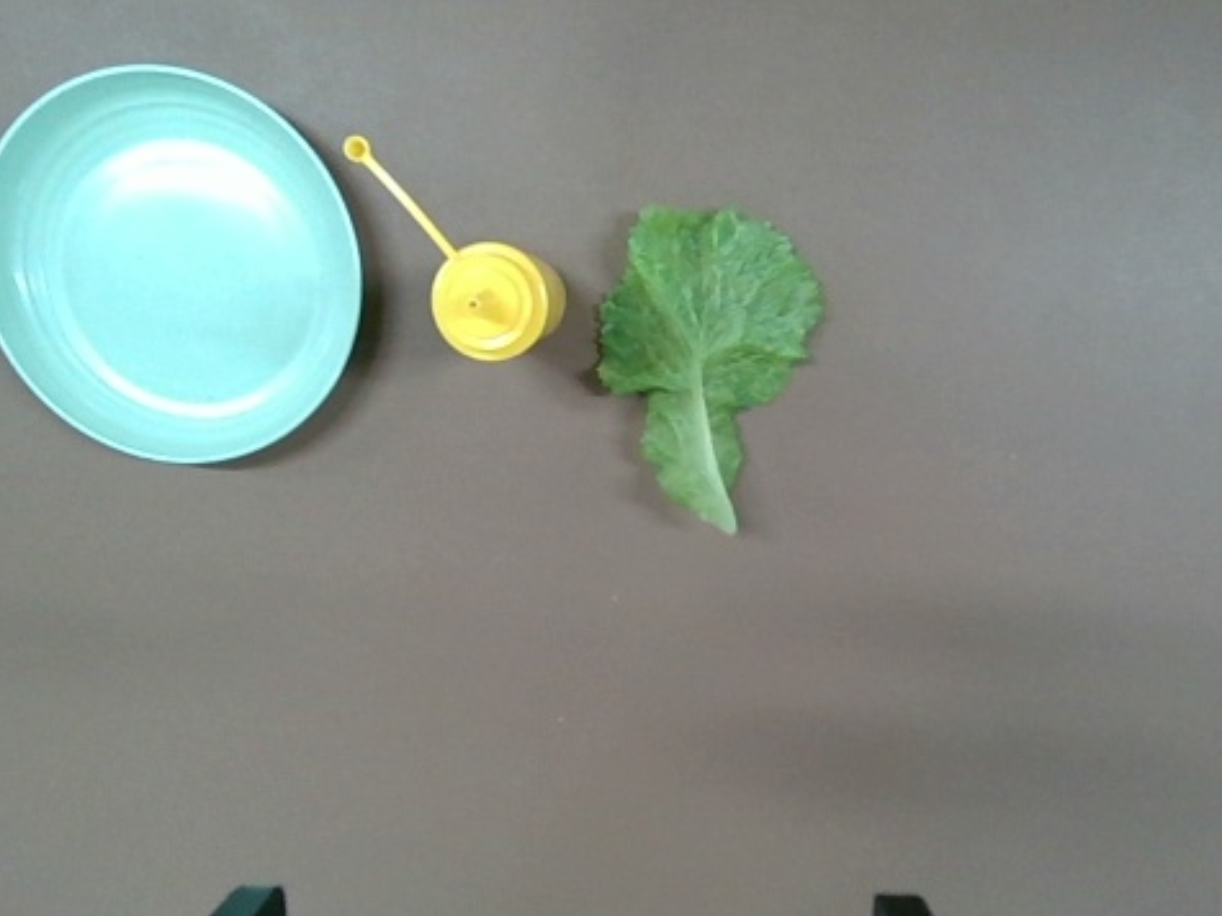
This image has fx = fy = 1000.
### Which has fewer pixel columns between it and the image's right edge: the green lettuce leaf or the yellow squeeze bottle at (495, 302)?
the green lettuce leaf

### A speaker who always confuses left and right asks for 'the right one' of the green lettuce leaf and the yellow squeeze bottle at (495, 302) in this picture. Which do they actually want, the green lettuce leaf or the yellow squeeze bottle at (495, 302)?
the yellow squeeze bottle

